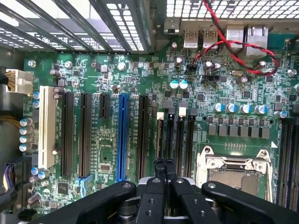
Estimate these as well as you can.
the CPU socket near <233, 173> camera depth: 0.187 m
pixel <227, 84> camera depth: 0.186 m
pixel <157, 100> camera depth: 0.192 m
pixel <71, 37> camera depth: 0.153 m
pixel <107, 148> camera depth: 0.199 m
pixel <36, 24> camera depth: 0.130 m
